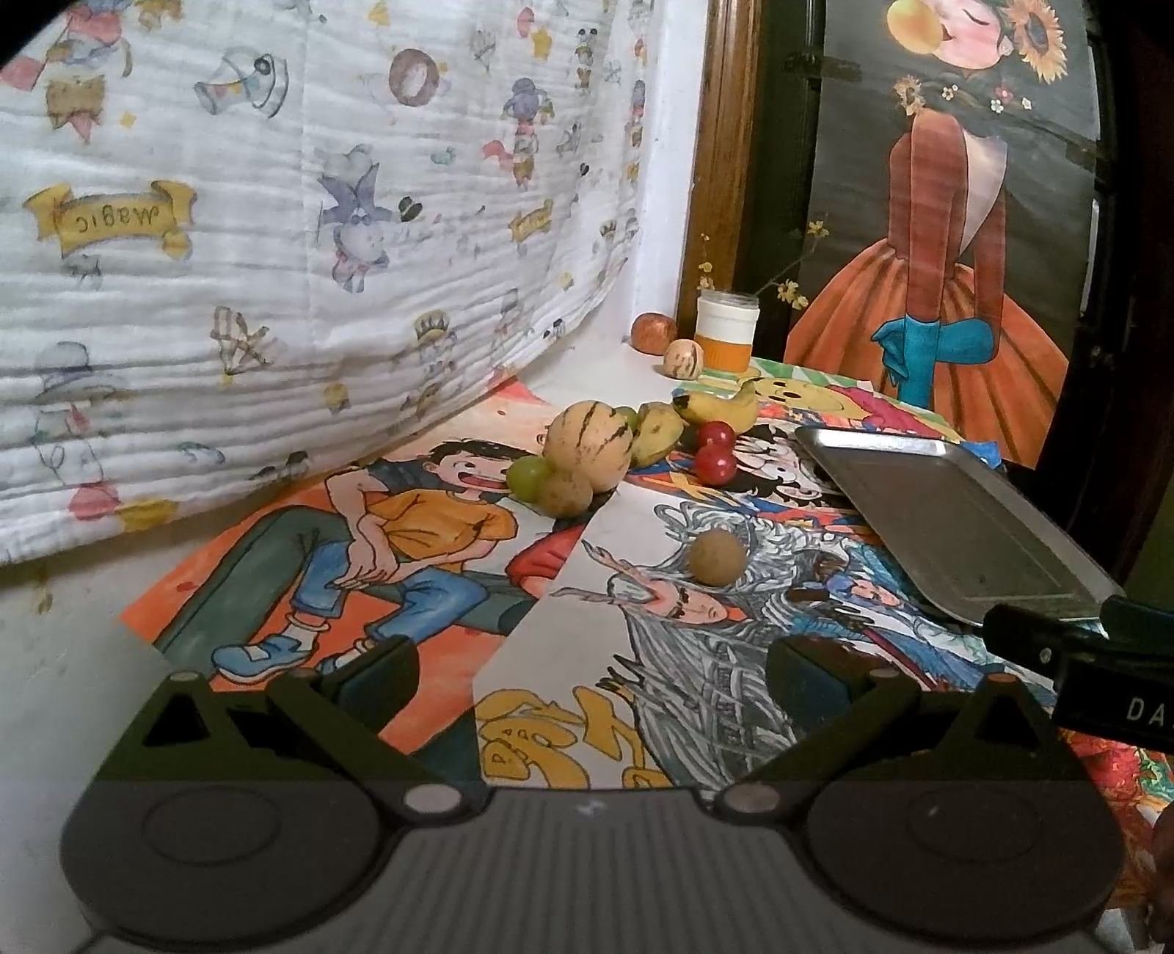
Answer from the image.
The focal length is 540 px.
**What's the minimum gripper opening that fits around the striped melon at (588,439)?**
2.0 inches.

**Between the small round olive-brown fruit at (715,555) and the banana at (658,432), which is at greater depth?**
The banana.

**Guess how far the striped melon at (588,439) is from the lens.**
12.0 inches.

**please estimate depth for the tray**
13.2 inches.

